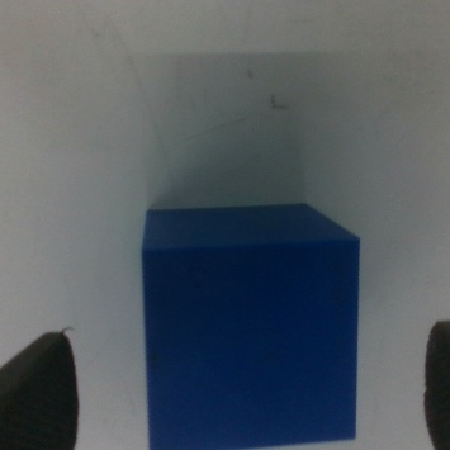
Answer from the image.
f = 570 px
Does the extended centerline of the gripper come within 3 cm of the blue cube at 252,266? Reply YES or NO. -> YES
